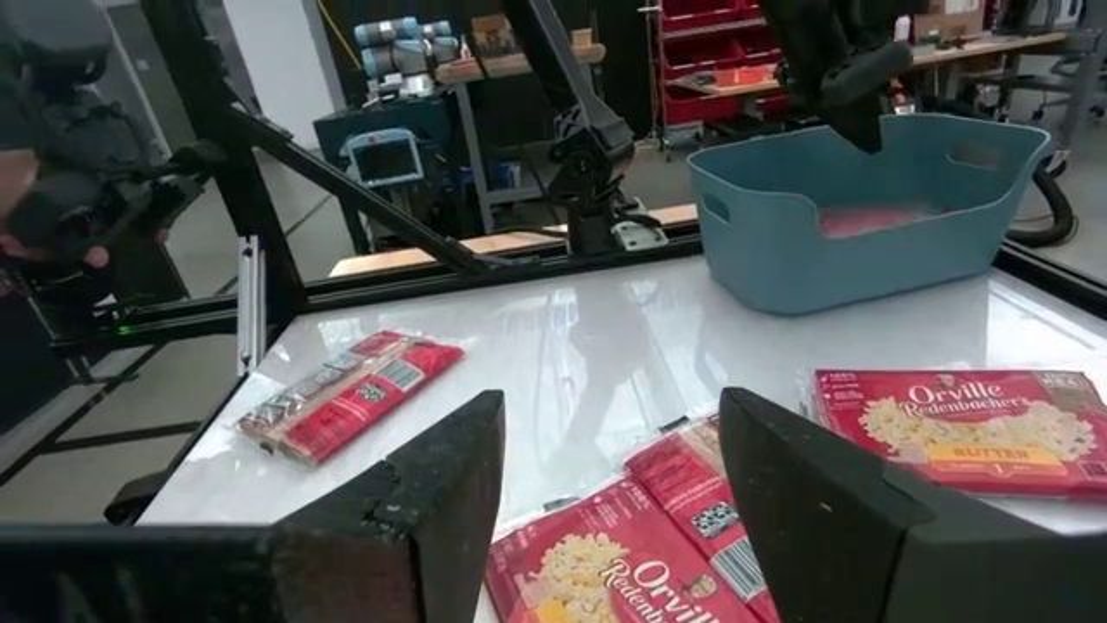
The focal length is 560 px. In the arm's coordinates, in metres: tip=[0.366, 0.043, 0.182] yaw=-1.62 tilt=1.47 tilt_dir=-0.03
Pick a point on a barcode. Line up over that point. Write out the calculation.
Barcode: at (735, 561)
Where the gripper would land: below the image
Gap right in the image ≈ 0.046 m
Gap up in the image ≈ 0.102 m
Image right, in the arm's axes = (cos(yaw), sin(yaw)) = (cos(-1.62), sin(-1.62)) = (-0.049, -0.999)
Image up, in the arm's axes = (-sin(yaw), cos(yaw)) = (0.999, -0.049)
Move = gap right × image right + gap up × image up = 0.046 × (-0.049, -0.999) + 0.102 × (0.999, -0.049) = (0.100, -0.051) m
Goal = tip + move = (0.366, 0.043) + (0.100, -0.051) = (0.466, -0.008) m
Length of the move = √(0.100² + (-0.051)²) = 0.112 m
Lined up before moving (within 0.02 m)? 0.112 ≥ 0.02, so no
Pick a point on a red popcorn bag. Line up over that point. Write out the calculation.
Red popcorn bag: at (597, 565)
Where the gripper would land: below the image
Gap right in the image ≈ -0.022 m
Gap up in the image ≈ 0.108 m
Image right, in the arm's axes = (cos(yaw), sin(yaw)) = (cos(-1.62), sin(-1.62)) = (-0.049, -0.999)
Image up, in the arm's axes = (-sin(yaw), cos(yaw)) = (0.999, -0.049)
Move = gap right × image right + gap up × image up = -0.022 × (-0.049, -0.999) + 0.108 × (0.999, -0.049) = (0.109, 0.017) m
Goal = tip + move = (0.366, 0.043) + (0.109, 0.017) = (0.475, 0.060) m
Length of the move = √(0.109² + 0.017²) = 0.110 m
Lined up before moving (within 0.02 m)? 0.110 ≥ 0.02, so no
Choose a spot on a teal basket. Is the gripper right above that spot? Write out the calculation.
Teal basket: at (801, 260)
Where the gripper would land: below the image
Gap right in the image ≈ 0.166 m
Gap up in the image ≈ 0.332 m
Image right, in the arm's axes = (cos(yaw), sin(yaw)) = (cos(-1.62), sin(-1.62)) = (-0.049, -0.999)
Image up, in the arm's axes = (-sin(yaw), cos(yaw)) = (0.999, -0.049)
Move = gap right × image right + gap up × image up = 0.166 × (-0.049, -0.999) + 0.332 × (0.999, -0.049) = (0.324, -0.182) m
Goal = tip + move = (0.366, 0.043) + (0.324, -0.182) = (0.690, -0.139) m
Length of the move = √(0.324² + (-0.182)²) = 0.372 m
Lined up (within 0.02 m)? 0.372 ≥ 0.02, so no
